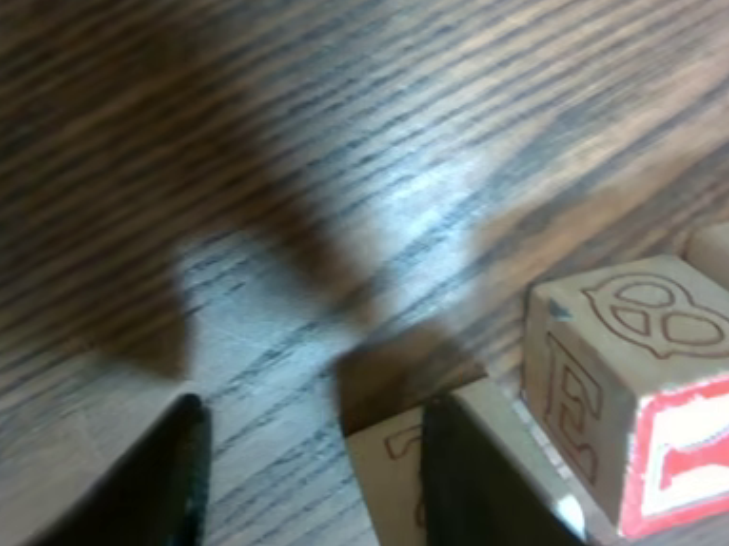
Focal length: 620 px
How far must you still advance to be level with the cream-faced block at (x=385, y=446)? 1.0cm
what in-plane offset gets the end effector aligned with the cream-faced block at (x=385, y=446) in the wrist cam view right: 1.5cm, down: 1.5cm
